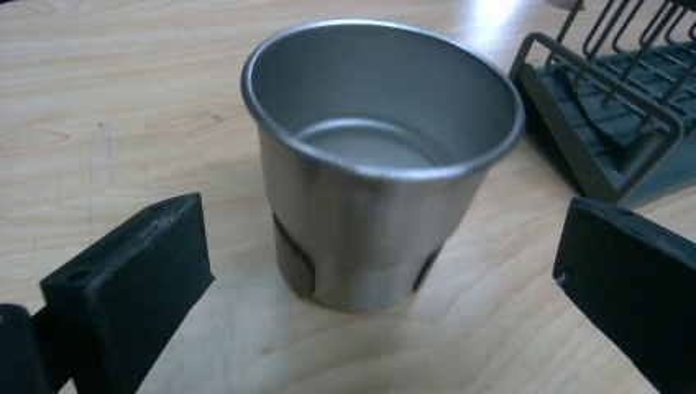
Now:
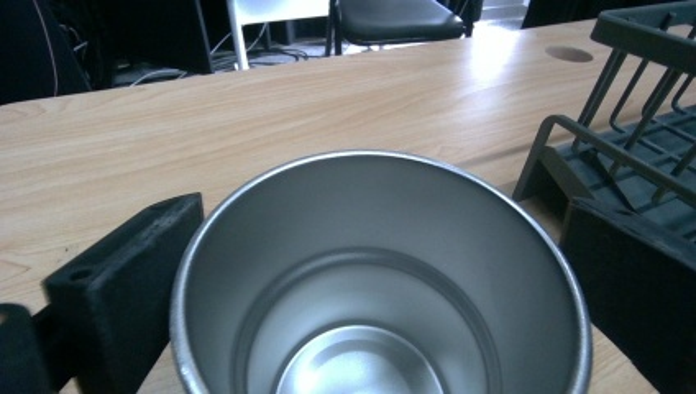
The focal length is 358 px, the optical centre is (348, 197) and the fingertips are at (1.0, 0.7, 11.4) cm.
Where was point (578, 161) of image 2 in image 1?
[550, 78]
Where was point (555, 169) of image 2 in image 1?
[530, 85]
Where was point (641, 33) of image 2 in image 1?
out of view
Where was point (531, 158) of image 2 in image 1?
[511, 74]
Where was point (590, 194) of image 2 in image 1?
[557, 106]
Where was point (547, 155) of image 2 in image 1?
[525, 71]
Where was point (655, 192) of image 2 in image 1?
[611, 105]
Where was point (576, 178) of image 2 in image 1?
[547, 92]
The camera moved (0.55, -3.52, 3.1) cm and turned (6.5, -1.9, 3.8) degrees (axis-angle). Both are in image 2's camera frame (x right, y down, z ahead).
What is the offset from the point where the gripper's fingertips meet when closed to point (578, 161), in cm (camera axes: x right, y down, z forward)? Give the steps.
Match in image 1: (550, 78)
Lens distortion: small
Corrected for the turn = (550, 78) rotated by (-6.5, 1.9, -3.8) degrees = (552, 107)
Shift in y = 107 - 161 = -54 px
Pixels from centre = 107 - 197 = -90 px
Depth = (focal length * move down - pixels from centre * move ahead) / shift = (358 * (-3.52) - (-90) * 3.1) / (-54) = (-1260.16 - (-279)) / (-54) = -981.16 / (-54) = 18.2 cm
Right of the camera = (x - centre x) * depth / focal length = (578 - 348) * 18.2 / 358 = 11.7 cm
Down from the camera = (y - centre y) * depth / focal length = (161 - 197) * 18.2 / 358 = -1.8 cm
From the fingertips = (right, down, depth) - fingertips = (11.7, -1.8, 18.2) - (1.0, 0.7, 11.4) = (10.7, -2.5, 6.8) cm
Between the fingers? no
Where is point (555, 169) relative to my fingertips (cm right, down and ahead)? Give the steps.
Match in image 1: (530, 85)
Lens distortion: small
Corrected for the turn = (530, 85) rotated by (-6.5, 1.9, -3.8) degrees = (533, 115)
Shift in y = 115 - 169 = -54 px
Pixels from centre = 115 - 197 = -82 px
Depth = (focal length * move down - pixels from centre * move ahead) / shift = (358 * (-3.52) - (-82) * 3.1) / (-54) = (-1260.16 - (-254.2)) / (-54) = -1005.96 / (-54) = 18.6 cm
Right of the camera = (x - centre x) * depth / focal length = (555 - 348) * 18.6 / 358 = 10.8 cm
Down from the camera = (y - centre y) * depth / focal length = (169 - 197) * 18.6 / 358 = -1.5 cm
From the fingertips = (right, down, depth) - fingertips = (10.8, -1.5, 18.6) - (1.0, 0.7, 11.4) = (9.8, -2.2, 7.2) cm
Between the fingers? no
